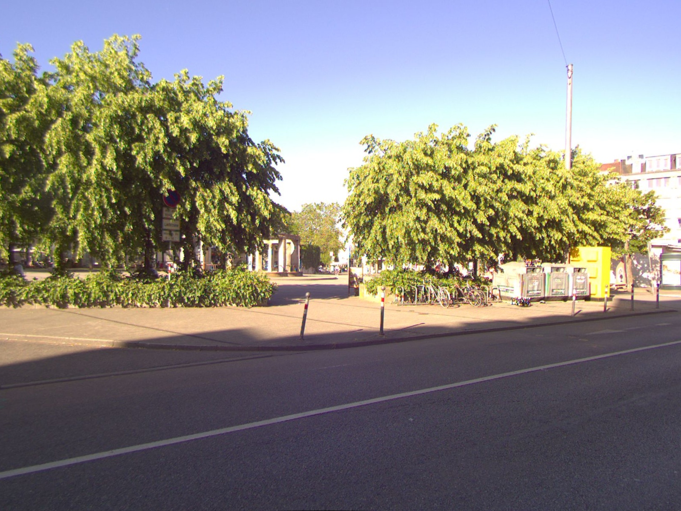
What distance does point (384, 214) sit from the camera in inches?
660

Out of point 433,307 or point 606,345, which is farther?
point 433,307

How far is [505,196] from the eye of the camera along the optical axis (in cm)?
1804

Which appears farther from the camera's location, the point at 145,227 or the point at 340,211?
the point at 340,211

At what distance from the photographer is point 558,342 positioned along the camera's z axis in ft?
28.0

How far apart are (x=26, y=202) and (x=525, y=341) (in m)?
16.1

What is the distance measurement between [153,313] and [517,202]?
1448cm

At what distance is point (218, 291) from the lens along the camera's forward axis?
13.7 meters

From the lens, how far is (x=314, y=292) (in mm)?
18602

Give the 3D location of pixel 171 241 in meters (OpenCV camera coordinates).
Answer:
(-5.63, -0.45, 13.78)

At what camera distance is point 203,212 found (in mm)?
12260

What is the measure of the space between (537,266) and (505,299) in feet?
6.05

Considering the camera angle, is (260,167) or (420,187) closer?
(260,167)

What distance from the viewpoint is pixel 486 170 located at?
17.5 meters

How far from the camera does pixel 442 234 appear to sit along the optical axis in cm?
1649

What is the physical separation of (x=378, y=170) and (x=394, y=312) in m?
6.10

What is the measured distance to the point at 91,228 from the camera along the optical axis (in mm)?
11906

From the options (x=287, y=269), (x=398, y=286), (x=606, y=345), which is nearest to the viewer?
(x=606, y=345)

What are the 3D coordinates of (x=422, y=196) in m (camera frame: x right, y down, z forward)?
(3.02, -2.07, 15.62)

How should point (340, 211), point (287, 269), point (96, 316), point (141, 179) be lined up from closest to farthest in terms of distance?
1. point (96, 316)
2. point (141, 179)
3. point (340, 211)
4. point (287, 269)

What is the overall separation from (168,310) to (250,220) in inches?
159

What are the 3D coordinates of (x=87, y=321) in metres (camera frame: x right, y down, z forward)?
(-6.01, 1.51, 9.73)

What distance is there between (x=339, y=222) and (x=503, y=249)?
8.24 meters
